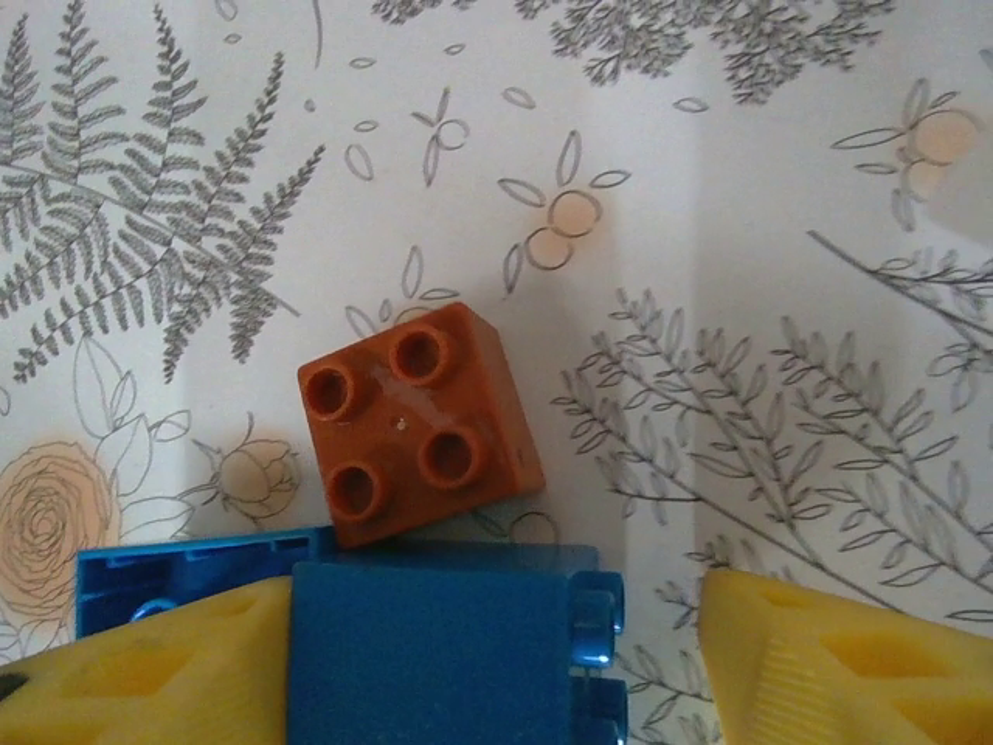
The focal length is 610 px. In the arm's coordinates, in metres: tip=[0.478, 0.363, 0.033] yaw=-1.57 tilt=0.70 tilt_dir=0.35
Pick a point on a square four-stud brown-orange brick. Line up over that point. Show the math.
Square four-stud brown-orange brick: pixel (419, 419)
Where the gripper would land: (508, 603)
Error right in the picture ~ -0.011 m
Error up in the picture ~ 0.028 m
Picture right, in the arm's axes = (cos(yaw), sin(yaw)) = (cos(-1.57), sin(-1.57)) = (0.001, -1.000)
Picture up, in the arm's axes = (-sin(yaw), cos(yaw)) = (1.000, 0.001)
Move = error right * picture right + error up * picture up = -0.011 * (0.001, -1.000) + 0.028 * (1.000, 0.001) = (0.028, 0.011) m
Goal = tip + move = (0.478, 0.363) + (0.028, 0.011) = (0.506, 0.374) m
Length of the move = sqrt(0.028**2 + 0.011**2) = 0.030 m
Lined up already (within 0.02 m)? 0.030 >= 0.02, so no
